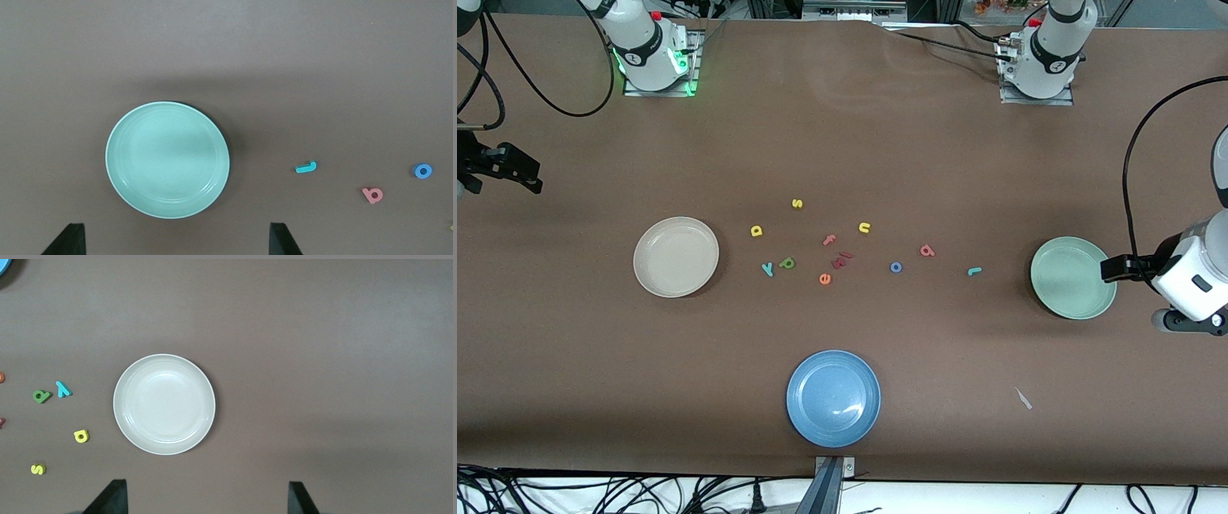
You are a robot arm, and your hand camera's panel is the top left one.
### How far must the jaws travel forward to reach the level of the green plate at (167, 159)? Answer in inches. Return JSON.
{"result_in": 13.7}

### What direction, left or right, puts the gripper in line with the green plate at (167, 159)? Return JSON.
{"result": "left"}

